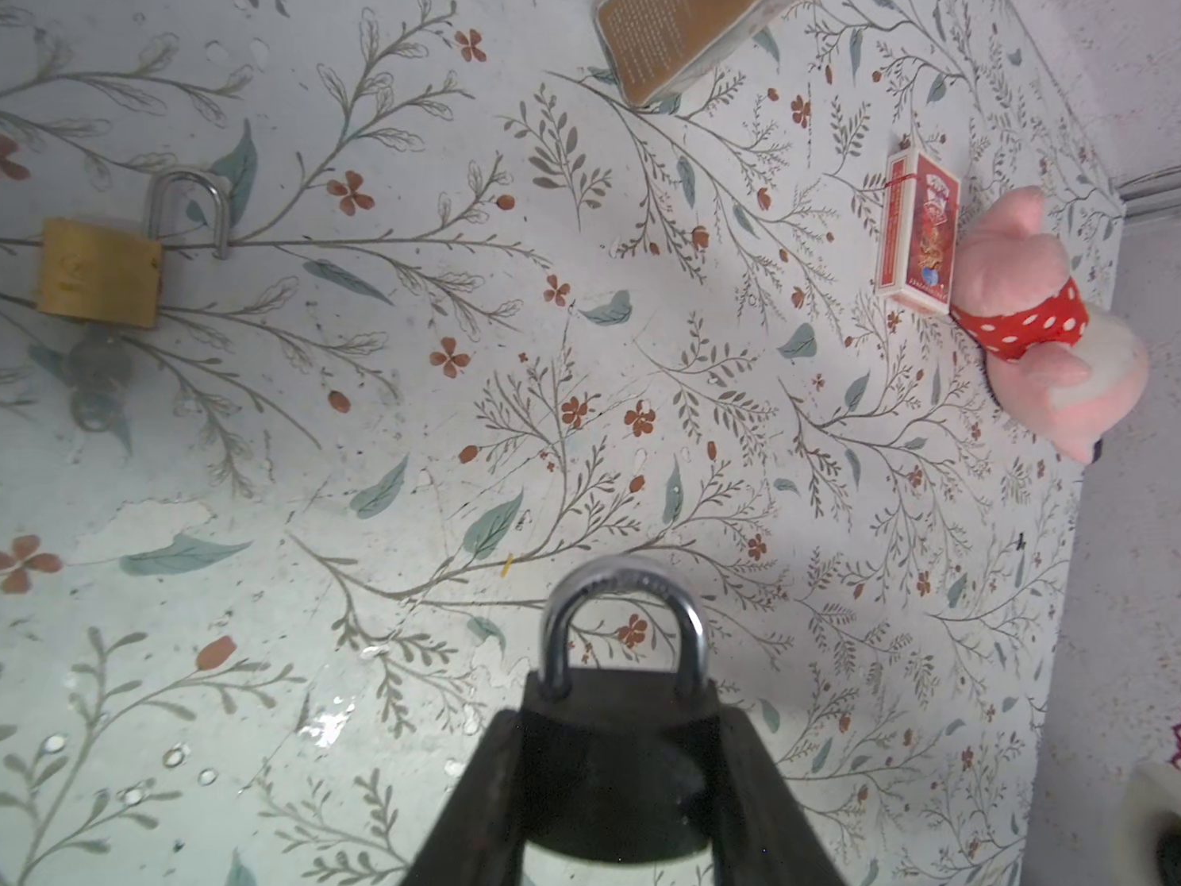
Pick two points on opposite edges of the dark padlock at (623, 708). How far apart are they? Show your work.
True span ≈ 3.0 cm
Edge pixels: (523, 702), (718, 715)
Span in the image = sqrt((718 - 523)^2 + (715 - 702)^2) = 195 px
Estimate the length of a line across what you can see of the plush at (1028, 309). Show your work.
True span ≈ 17.0 cm
Edge pixels: (974, 225), (1107, 429)
Span in the image = sqrt((1107 - 974)^2 + (429 - 225)^2) = 244 px
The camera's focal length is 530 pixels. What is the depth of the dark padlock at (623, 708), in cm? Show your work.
Distance = focal length * true span / span in the image = 530 * 3.0 / 195 = 8.2 cm
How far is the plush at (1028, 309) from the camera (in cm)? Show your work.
Distance = focal length * true span / span in the image = 530 * 17.0 / 244 = 36.9 cm
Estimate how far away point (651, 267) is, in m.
0.258
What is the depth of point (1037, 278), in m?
0.330
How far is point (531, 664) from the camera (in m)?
0.231
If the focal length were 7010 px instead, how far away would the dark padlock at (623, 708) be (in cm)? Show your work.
Distance = focal length * true span / span in the image = 7010 * 3.0 / 195 = 107.8 cm
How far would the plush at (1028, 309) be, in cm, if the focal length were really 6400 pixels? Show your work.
Distance = focal length * true span / span in the image = 6400 * 17.0 / 244 = 445.9 cm
